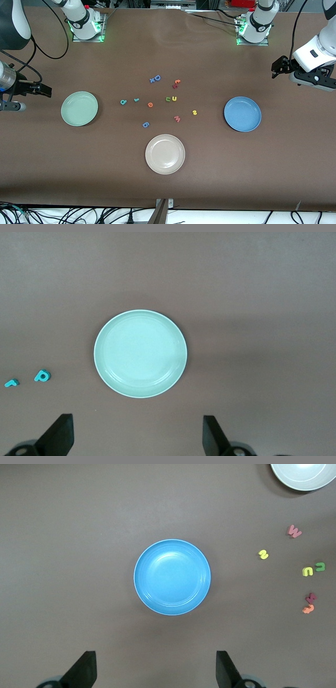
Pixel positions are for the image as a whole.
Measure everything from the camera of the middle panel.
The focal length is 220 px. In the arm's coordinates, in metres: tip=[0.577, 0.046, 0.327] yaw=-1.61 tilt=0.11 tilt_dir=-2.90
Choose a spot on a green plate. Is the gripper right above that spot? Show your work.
Green plate: pixel (140, 353)
Spot straight below the gripper: (143, 333)
Offset right in the picture ≈ -0.008 m
Offset up in the picture ≈ -0.046 m
Picture right, in the arm's axes = (cos(yaw), sin(yaw)) = (cos(-1.61), sin(-1.61)) = (-0.039, -0.999)
Picture up, in the arm's axes = (-sin(yaw), cos(yaw)) = (0.999, -0.039)
Move = offset right × picture right + offset up × picture up = -0.008 × (-0.039, -0.999) + (-0.046) × (0.999, -0.039) = (-0.046, 0.010) m
Target = tip + move = (0.577, 0.046) + (-0.046, 0.010) = (0.531, 0.056) m
Distance to move = √((-0.046)² + 0.010²) = 0.047 m
Lined up (within 0.02 m)? 0.047 ≥ 0.02, so no
